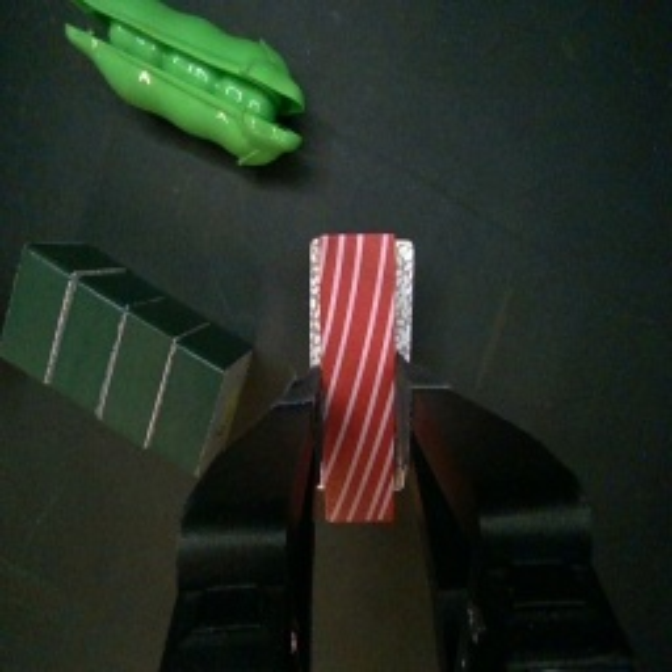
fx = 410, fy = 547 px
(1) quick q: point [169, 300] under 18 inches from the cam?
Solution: yes
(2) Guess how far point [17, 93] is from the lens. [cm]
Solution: 18.6
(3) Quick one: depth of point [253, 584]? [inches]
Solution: 2.8
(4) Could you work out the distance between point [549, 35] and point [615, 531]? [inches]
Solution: 6.3
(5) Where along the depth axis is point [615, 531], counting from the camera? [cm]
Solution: 18.0
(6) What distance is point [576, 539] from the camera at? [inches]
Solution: 2.8
